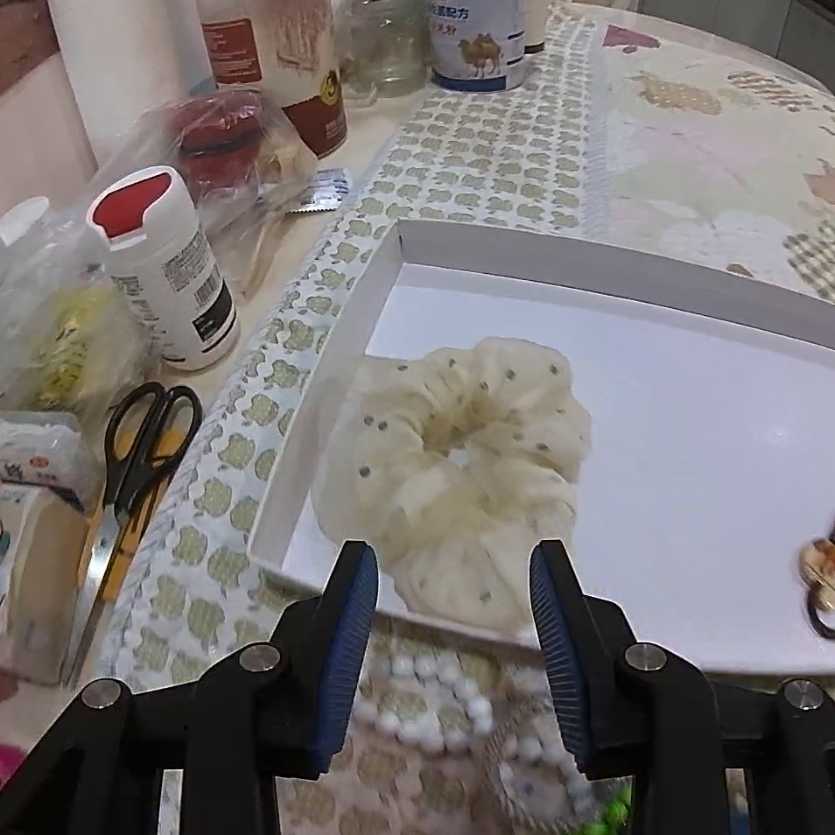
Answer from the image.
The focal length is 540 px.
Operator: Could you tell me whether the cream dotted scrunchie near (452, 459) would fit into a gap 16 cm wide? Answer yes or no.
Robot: Yes.
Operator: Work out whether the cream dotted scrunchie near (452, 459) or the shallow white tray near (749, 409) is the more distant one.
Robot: The shallow white tray.
